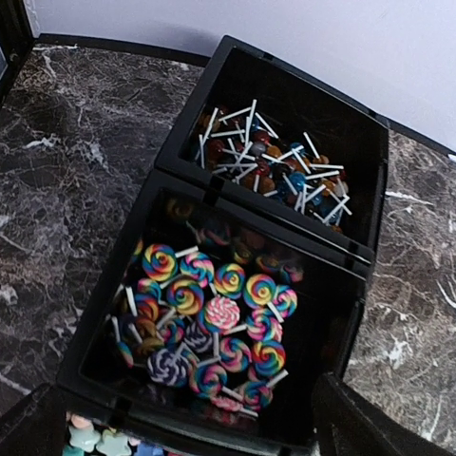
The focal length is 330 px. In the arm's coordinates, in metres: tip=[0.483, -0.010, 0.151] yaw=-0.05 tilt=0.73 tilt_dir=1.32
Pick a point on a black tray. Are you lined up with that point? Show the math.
Black tray: at (297, 104)
Where the gripper would land, going straight down: (160, 364)
Error right in the picture ≈ 0.101 m
Error up in the picture ≈ 0.181 m
Picture right, in the arm's axes = (cos(yaw), sin(yaw)) = (cos(-0.05), sin(-0.05)) = (0.999, -0.050)
Picture up, in the arm's axes = (-sin(yaw), cos(yaw)) = (0.050, 0.999)
Move = error right × picture right + error up × picture up = 0.101 × (0.999, -0.050) + 0.181 × (0.050, 0.999) = (0.110, 0.176) m
Goal = tip + move = (0.483, -0.010) + (0.110, 0.176) = (0.593, 0.166) m
Distance to move = √(0.110² + 0.176²) = 0.208 m
Lined up (within 0.02 m)? 0.208 ≥ 0.02, so no
